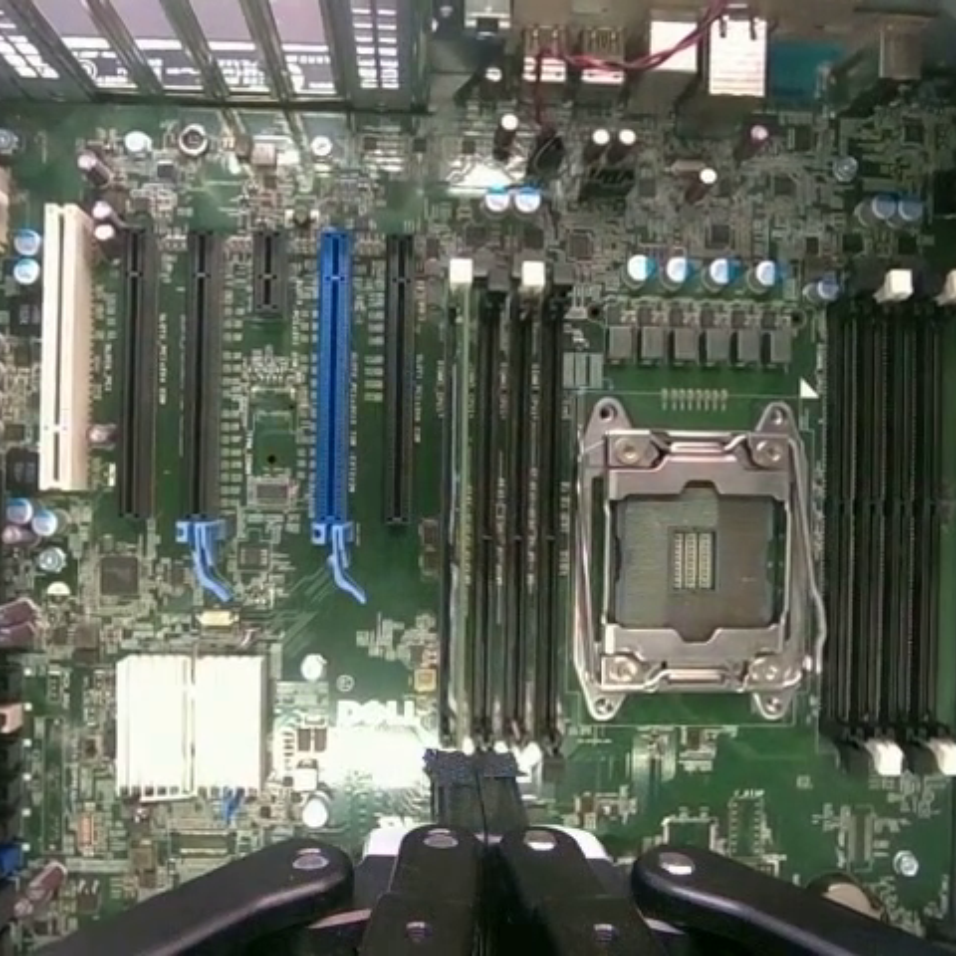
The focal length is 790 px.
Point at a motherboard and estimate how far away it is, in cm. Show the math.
Pixel: (461, 427)
Endpoints: (6, 523), (952, 504)
Apparent size = sqrt((952 - 6)^2 + (523 - 504)^2) = 946 px
Physical size ≈ 30.8 cm
Distance = focal length * physical size / apparent size = 790 * 30.8 / 946 = 25.7 cm
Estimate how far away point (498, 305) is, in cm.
24.5
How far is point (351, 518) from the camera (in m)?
0.25
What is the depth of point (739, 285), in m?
0.26
